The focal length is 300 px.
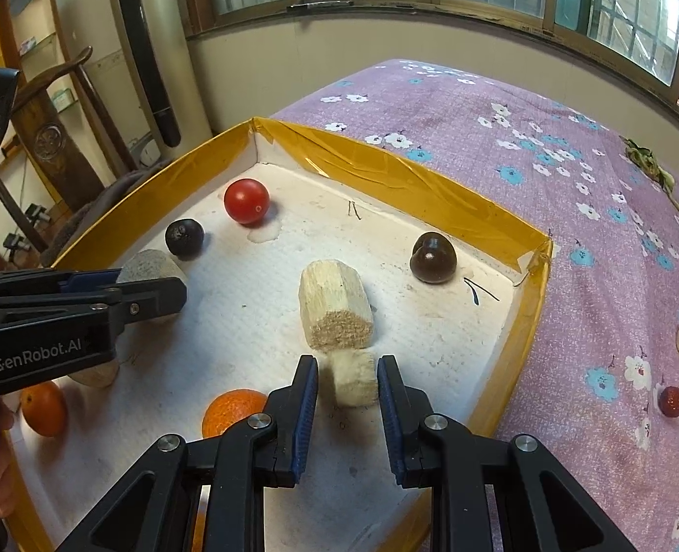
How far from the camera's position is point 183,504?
4.8 cm

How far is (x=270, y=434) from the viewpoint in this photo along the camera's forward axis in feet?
0.237

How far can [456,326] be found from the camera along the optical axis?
14.4 cm

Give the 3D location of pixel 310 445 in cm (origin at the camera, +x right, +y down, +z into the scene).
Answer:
(-1.3, 7.2, 11.3)

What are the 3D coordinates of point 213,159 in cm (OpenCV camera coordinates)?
(-9.5, -8.8, 20.0)

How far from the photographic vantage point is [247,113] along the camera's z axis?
1543 mm

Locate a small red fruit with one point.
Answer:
(672, 401)

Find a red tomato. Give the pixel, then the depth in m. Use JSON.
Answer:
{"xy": [247, 201], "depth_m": 0.175}

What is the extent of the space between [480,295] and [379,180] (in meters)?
0.092

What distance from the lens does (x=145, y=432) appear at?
0.371 feet

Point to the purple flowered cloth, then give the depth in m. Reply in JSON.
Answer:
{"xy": [592, 253], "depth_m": 0.165}

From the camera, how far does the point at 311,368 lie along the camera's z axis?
0.107m

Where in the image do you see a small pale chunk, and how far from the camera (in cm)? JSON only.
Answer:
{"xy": [353, 381], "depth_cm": 10.6}

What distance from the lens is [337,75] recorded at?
1.139m

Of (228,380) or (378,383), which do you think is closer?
(378,383)

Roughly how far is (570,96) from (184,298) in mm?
1250

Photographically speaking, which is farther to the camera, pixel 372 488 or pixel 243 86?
pixel 243 86

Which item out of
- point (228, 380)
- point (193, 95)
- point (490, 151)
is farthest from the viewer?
point (193, 95)

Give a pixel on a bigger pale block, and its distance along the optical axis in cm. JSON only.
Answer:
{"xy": [336, 305], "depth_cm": 11.9}

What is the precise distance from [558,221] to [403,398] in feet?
0.656

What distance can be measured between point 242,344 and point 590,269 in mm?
226

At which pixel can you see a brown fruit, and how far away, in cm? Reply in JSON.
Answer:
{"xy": [433, 258], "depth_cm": 14.8}

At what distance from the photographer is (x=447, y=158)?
24.0 centimetres
